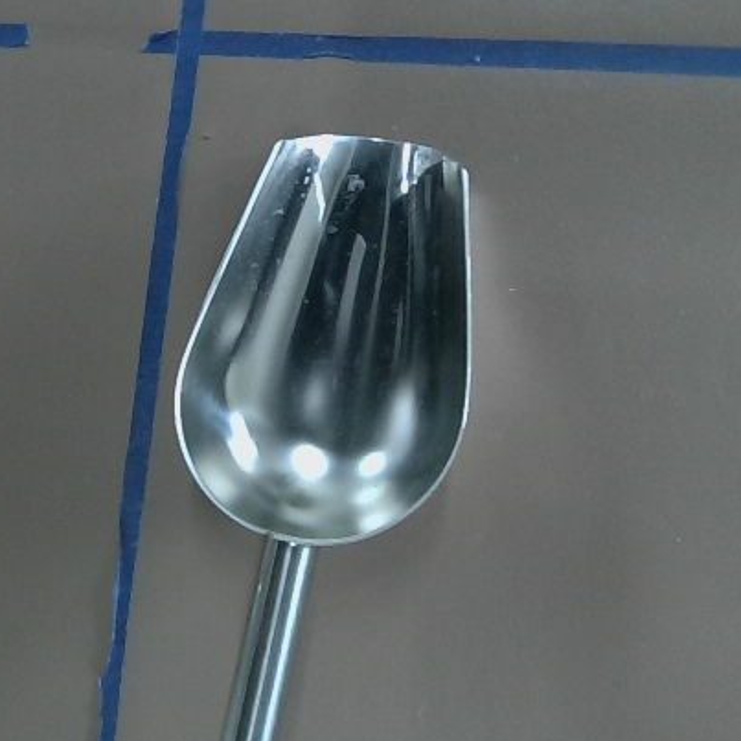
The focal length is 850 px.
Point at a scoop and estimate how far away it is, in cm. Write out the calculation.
Location: (326, 374)
Opposite edges: (184, 456), (451, 456)
Apparent span = 451 - 184 = 267 px
True span ≈ 8.9 cm
Depth = focal length · true span / apparent span = 850 · 8.9 / 267 = 28.3 cm
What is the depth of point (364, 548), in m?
0.32
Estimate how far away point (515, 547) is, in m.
0.31
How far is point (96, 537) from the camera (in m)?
0.34
